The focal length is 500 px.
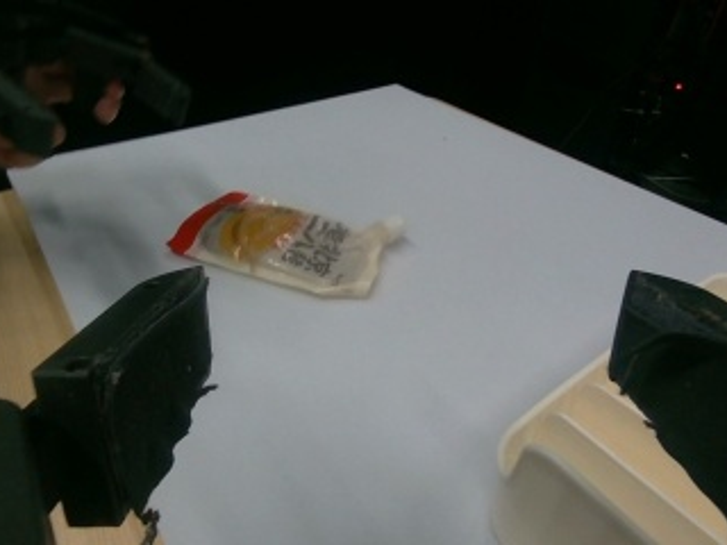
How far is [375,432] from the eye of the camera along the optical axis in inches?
10.26

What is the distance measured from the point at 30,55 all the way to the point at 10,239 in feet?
0.622

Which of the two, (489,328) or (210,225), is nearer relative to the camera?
(489,328)

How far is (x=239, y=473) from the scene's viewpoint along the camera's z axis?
0.239 m

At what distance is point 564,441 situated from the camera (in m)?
0.200

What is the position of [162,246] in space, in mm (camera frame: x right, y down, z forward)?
(-158, -21, 386)

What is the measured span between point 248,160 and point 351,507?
379 mm

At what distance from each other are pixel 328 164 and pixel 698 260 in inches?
13.52

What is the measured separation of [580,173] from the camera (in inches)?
20.37

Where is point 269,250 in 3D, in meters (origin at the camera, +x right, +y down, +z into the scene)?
(-0.069, -0.016, 0.360)

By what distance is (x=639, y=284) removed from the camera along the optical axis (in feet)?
0.294

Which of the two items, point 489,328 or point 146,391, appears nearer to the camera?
point 146,391

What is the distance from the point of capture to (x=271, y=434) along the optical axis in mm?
257

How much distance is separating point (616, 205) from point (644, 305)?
1.399 feet

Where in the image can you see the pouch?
(289, 244)

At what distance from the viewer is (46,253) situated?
14.68 inches

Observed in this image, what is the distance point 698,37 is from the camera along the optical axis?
1.721 m

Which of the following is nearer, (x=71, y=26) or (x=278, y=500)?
(x=278, y=500)
